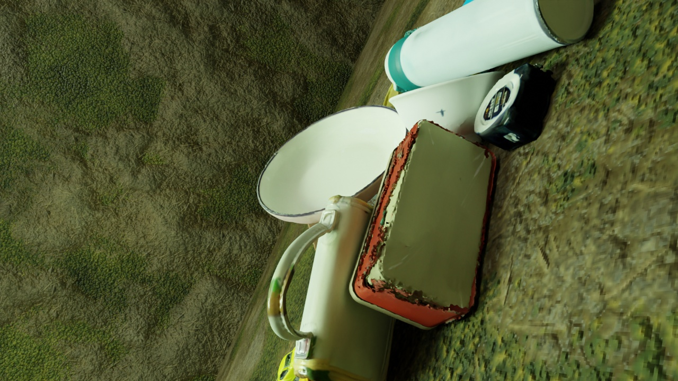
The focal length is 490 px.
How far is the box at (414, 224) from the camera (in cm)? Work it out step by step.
Edges: (461, 136), (403, 321)
True size ≈ 16.6 cm
Size in the image = √((461 - 403)² + (321 - 136)²) = 194 px
Depth = focal length × true size / size in the image = 490 × 16.6 / 194 = 41.9 cm
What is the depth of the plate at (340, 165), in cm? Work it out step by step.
Edges: (257, 197), (405, 131)
True size ≈ 19.0 cm
Size in the image = √((405 - 257)² + (197 - 131)²) = 162 px
Depth = focal length × true size / size in the image = 490 × 19.0 / 162 = 57.5 cm
